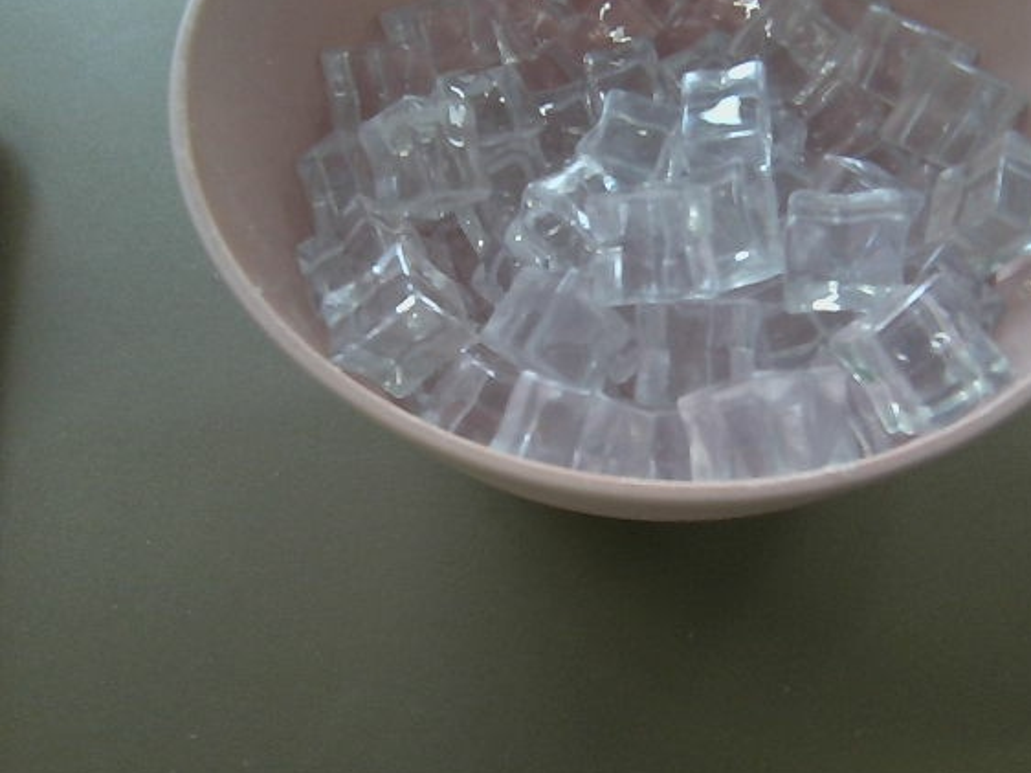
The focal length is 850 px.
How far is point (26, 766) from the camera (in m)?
0.21
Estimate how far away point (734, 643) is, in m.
0.22
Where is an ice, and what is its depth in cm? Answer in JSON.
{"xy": [846, 239], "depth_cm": 19.3}
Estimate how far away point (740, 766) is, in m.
0.21
